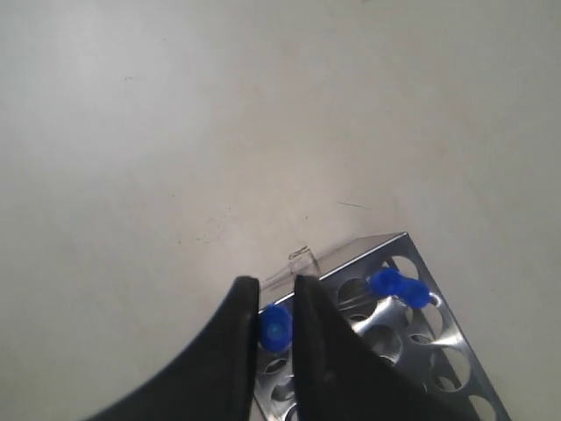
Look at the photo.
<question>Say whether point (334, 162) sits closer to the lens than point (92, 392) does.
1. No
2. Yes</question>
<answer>1. No</answer>
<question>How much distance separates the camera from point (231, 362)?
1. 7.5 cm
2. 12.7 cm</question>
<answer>1. 7.5 cm</answer>
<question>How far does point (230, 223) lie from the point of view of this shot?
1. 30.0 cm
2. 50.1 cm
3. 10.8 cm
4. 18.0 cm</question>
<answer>1. 30.0 cm</answer>
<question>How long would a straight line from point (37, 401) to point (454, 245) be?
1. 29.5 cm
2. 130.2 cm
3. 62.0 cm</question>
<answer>1. 29.5 cm</answer>
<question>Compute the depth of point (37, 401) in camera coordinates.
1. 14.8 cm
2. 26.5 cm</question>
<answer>2. 26.5 cm</answer>
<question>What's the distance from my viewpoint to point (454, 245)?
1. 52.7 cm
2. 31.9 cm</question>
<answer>2. 31.9 cm</answer>
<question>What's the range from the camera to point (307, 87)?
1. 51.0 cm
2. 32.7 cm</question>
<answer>2. 32.7 cm</answer>
